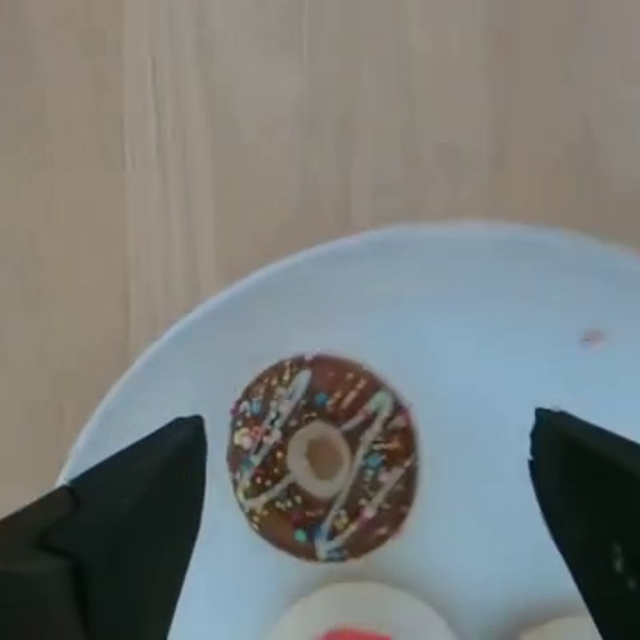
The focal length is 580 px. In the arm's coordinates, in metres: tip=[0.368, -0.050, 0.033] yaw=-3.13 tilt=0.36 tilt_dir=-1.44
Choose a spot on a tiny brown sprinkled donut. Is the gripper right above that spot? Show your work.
Tiny brown sprinkled donut: pixel (324, 457)
Going straight down, the gripper lands at: (361, 416)
Error right in the picture ≈ -0.008 m
Error up in the picture ≈ -0.009 m
Picture right, in the arm's axes = (cos(yaw), sin(yaw)) = (cos(-3.13), sin(-3.13)) = (-1.000, -0.012)
Picture up, in the arm's axes = (-sin(yaw), cos(yaw)) = (0.012, -1.000)
Move = error right × picture right + error up × picture up = -0.008 × (-1.000, -0.012) + (-0.009) × (0.012, -1.000) = (0.008, 0.009) m
Goal = tip + move = (0.368, -0.050) + (0.008, 0.009) = (0.376, -0.041) m
Length of the move = √(0.008² + 0.009²) = 0.012 m
Lined up (within 0.02 m)? 0.012 < 0.02, so yes
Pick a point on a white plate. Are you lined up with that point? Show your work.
White plate: pixel (573, 356)
Going straight down, the gripper lands at: (361, 416)
Error right in the picture ≈ 0.054 m
Error up in the picture ≈ 0.012 m
Picture right, in the arm's axes = (cos(yaw), sin(yaw)) = (cos(-3.13), sin(-3.13)) = (-1.000, -0.012)
Picture up, in the arm's axes = (-sin(yaw), cos(yaw)) = (0.012, -1.000)
Move = error right × picture right + error up × picture up = 0.054 × (-1.000, -0.012) + 0.012 × (0.012, -1.000) = (-0.054, -0.013) m
Goal = tip + move = (0.368, -0.050) + (-0.054, -0.013) = (0.314, -0.063) m
Length of the move = √((-0.054)² + (-0.013)²) = 0.056 m
Lined up (within 0.02 m)? 0.056 ≥ 0.02, so no
